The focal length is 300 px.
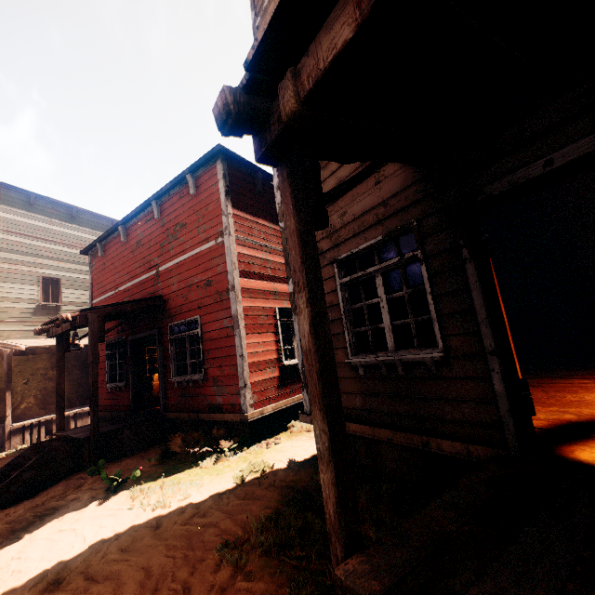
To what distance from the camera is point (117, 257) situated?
10.4 metres

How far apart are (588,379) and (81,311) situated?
9.98 m

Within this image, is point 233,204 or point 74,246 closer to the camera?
point 233,204

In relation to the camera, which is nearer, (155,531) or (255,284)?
(155,531)

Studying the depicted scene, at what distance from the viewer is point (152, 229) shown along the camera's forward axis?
9055mm

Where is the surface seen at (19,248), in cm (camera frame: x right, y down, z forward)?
(-1243, -219, 1333)

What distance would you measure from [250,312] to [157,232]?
4.26 metres

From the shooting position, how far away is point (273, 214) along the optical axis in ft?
28.1

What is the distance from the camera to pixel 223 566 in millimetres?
2740

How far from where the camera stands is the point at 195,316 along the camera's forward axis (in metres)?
7.47

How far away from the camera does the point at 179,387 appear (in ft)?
25.4

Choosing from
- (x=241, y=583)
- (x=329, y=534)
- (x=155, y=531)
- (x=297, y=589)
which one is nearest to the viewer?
(x=329, y=534)

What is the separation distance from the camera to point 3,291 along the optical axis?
41.1 feet

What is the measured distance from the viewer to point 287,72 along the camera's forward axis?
1.62 metres

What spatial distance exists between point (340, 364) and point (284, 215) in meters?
2.89

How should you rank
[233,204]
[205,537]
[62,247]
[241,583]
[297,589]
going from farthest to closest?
[62,247]
[233,204]
[205,537]
[241,583]
[297,589]

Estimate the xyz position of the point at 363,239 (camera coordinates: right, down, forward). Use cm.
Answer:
(89, -78, 397)

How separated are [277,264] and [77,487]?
627 cm

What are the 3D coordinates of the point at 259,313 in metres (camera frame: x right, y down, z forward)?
(-0.91, 0.39, 7.21)

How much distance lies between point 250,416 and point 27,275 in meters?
13.7

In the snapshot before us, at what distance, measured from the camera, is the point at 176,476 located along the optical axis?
5.18m

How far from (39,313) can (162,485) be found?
1321cm
